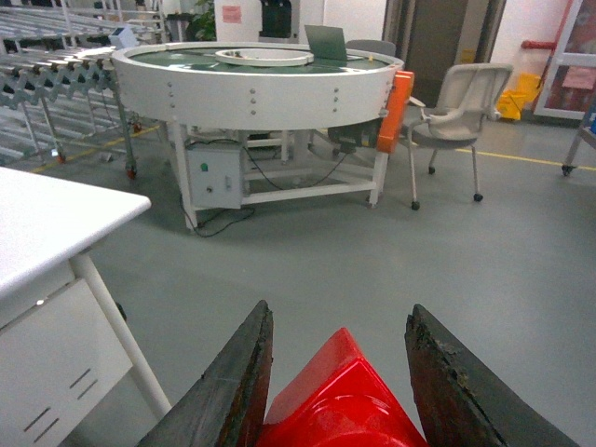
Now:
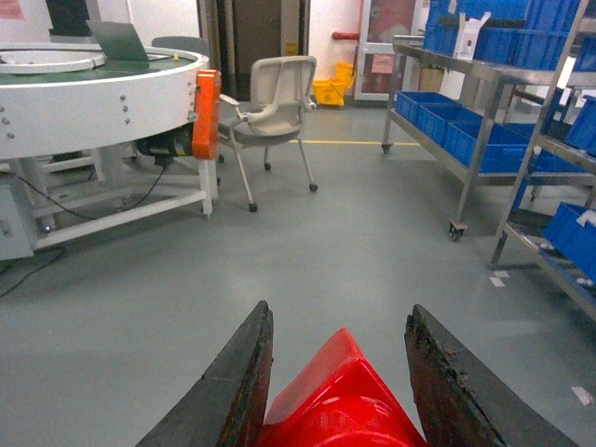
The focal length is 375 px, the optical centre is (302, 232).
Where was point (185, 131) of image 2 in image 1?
[374, 125]
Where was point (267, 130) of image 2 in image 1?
[446, 134]
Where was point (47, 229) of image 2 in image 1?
[247, 191]
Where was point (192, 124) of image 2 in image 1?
[381, 119]
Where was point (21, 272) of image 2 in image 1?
[225, 220]
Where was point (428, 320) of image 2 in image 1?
on the gripper
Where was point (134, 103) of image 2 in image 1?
[341, 96]
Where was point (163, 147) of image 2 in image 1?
[351, 137]
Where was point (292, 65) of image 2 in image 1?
[488, 73]
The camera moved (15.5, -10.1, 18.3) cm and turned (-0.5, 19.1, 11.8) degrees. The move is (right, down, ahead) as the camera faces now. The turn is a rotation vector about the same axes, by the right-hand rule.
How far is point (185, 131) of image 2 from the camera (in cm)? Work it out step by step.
In image 1: (374, 125)
Lens distortion: small
Without the rotation = (374, 125) rotated by (0.5, -19.1, -11.8) degrees = (225, 122)
Shift in x = 225 - 185 = 40 px
Pixels from centre = 225 - 302 = -77 px
Depth = (focal length · move right - pixels from centre · move ahead) / shift = (375 · 15.5 - (-77) · 18.3) / 40 = (5812.5 - (-1409.1)) / 40 = 7221.6 / 40 = 180.5 cm
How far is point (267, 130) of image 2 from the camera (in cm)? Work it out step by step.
In image 1: (446, 134)
Lens distortion: small
Without the rotation = (446, 134) rotated by (0.5, -19.1, -11.8) degrees = (294, 123)
Shift in x = 294 - 267 = 27 px
Pixels from centre = 294 - 302 = -8 px
Depth = (focal length · move right - pixels from centre · move ahead) / shift = (375 · 15.5 - (-8) · 18.3) / 27 = (5812.5 - (-146.4)) / 27 = 5958.9 / 27 = 220.7 cm
